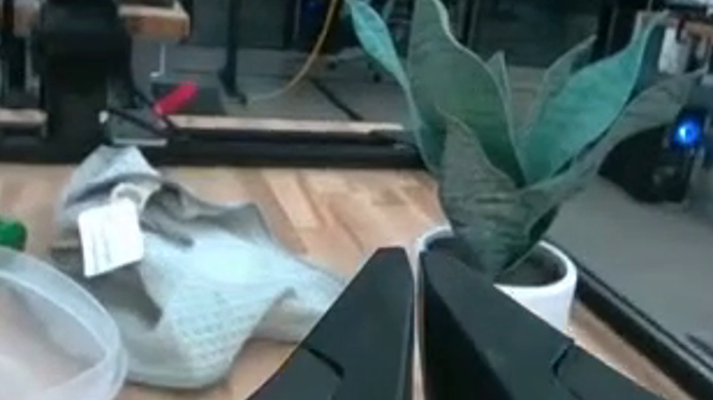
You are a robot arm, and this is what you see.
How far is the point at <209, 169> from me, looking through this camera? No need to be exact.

Seen from the camera, the point at <209, 169> lies at a depth of 0.8 m.

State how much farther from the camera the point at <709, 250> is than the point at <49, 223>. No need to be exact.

The point at <709, 250> sits deeper in the scene than the point at <49, 223>, by 2.3 m.

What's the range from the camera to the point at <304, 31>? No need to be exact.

The camera sees the point at <304, 31> at a depth of 4.8 m.

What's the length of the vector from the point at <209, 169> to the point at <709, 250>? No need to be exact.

The point at <709, 250> lies at a distance from the point at <209, 169> of about 2.6 m.

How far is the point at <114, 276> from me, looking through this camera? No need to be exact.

Along the camera's viewing axis, the point at <114, 276> is 0.5 m out.

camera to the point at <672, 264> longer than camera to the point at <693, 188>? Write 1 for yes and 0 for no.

0

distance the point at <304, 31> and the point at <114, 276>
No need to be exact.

From the point at <304, 31> to the point at <114, 276> it is 4.5 m.

